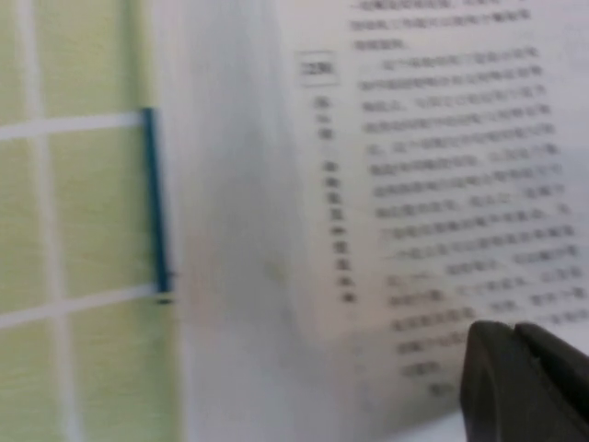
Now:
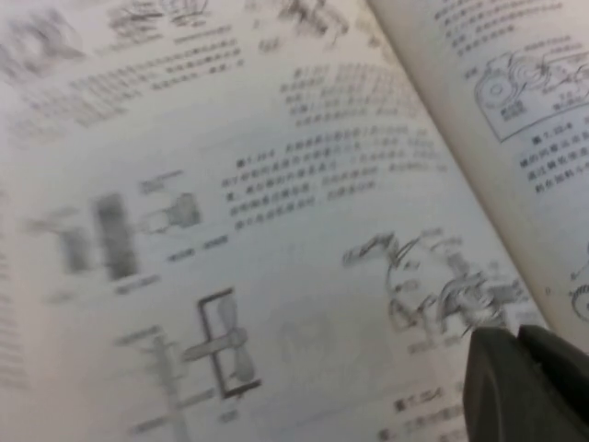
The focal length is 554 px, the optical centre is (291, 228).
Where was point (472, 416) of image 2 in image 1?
on the gripper
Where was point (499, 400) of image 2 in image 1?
on the gripper
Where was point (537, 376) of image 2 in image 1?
on the gripper
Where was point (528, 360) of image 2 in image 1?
on the gripper
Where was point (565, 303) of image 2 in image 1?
out of view
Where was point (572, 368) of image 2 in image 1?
on the gripper
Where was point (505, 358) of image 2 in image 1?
on the gripper
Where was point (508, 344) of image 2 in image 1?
on the gripper
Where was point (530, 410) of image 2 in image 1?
on the gripper
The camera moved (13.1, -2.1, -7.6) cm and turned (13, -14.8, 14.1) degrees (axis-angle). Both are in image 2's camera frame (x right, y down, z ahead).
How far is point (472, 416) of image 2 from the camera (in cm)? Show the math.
Match in image 1: it moves with the camera, so can't triangulate
Depth by eye ≈ 10.9 cm
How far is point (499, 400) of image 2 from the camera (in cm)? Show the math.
Match in image 1: it moves with the camera, so can't triangulate
Depth by eye ≈ 8.5 cm
